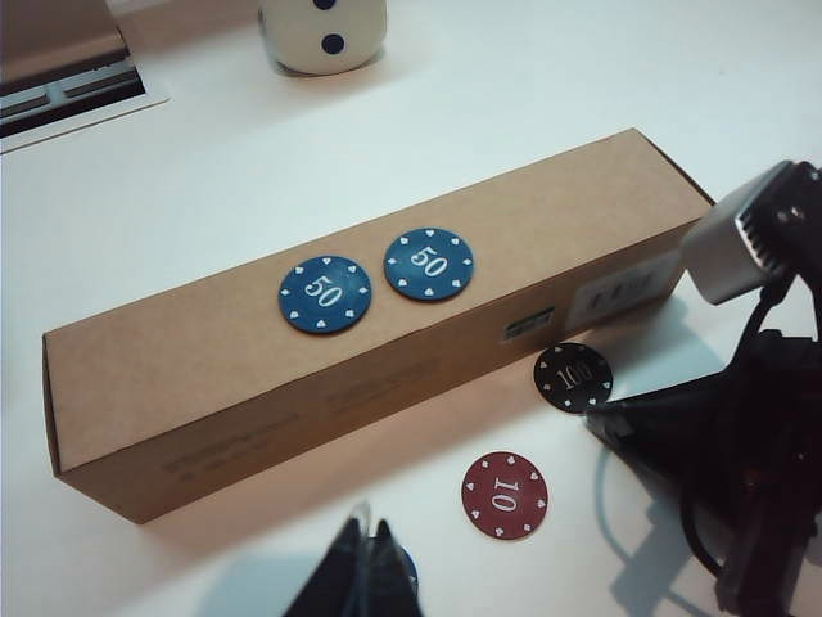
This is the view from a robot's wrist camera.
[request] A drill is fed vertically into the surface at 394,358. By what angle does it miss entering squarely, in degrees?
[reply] 87
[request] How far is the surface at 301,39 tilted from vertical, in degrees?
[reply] 1
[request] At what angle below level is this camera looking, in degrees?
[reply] 58
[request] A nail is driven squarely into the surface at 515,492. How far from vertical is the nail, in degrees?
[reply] 1
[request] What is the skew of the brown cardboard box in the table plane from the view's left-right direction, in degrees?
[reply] 24
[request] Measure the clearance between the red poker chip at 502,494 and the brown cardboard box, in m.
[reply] 0.035
